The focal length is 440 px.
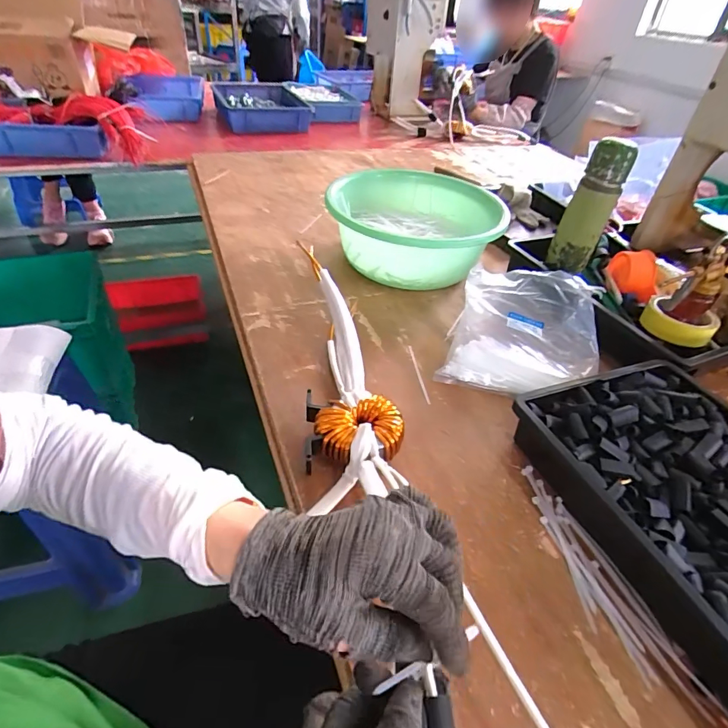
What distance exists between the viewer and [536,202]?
1020 mm

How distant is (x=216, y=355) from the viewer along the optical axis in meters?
1.668

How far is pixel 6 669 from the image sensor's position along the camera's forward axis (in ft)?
1.235

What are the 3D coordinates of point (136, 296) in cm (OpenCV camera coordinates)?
(-93.2, -27.6, 178.9)

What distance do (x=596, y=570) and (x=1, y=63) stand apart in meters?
1.830

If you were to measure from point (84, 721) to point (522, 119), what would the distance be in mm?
2110

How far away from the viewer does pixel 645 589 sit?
390 millimetres

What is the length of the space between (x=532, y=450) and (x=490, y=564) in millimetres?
139

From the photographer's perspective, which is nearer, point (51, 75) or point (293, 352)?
point (293, 352)

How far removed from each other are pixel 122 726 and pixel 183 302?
5.507ft

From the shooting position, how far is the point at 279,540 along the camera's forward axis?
0.243 meters

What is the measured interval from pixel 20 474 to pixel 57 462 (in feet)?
0.085

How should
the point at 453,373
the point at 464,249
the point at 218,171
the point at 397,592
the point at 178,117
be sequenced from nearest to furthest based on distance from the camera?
the point at 397,592, the point at 453,373, the point at 464,249, the point at 218,171, the point at 178,117

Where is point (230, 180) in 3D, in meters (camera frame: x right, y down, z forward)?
(-0.325, -0.448, 1.066)

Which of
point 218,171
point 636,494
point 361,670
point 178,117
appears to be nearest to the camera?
point 361,670

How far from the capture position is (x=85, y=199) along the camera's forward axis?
7.261 feet

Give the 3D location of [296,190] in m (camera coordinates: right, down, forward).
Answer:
(-0.165, -0.425, 1.071)

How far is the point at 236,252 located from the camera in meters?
0.801

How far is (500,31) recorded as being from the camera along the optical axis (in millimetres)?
2102

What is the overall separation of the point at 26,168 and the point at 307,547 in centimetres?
133.7

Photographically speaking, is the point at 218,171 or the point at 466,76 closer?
the point at 218,171

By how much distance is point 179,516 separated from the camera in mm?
261

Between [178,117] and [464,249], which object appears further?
[178,117]
